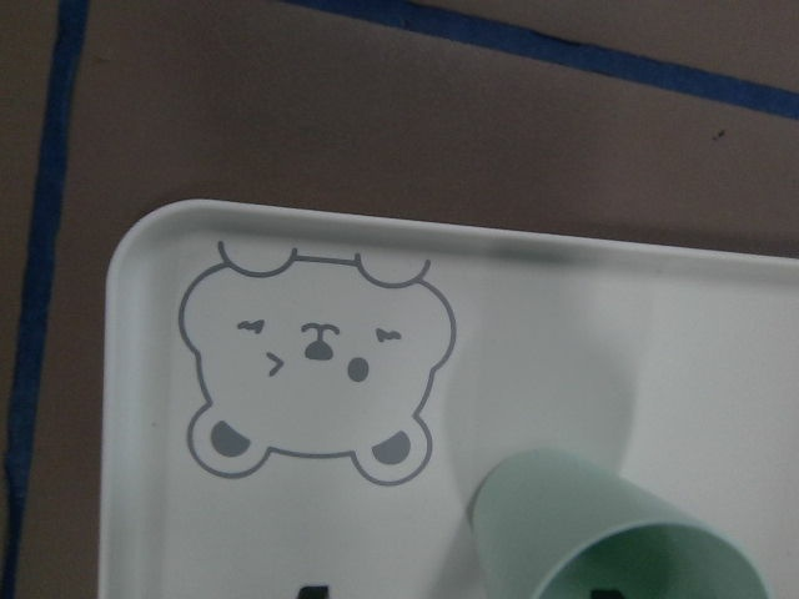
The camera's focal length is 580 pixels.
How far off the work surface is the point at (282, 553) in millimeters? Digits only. 0
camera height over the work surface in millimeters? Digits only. 217
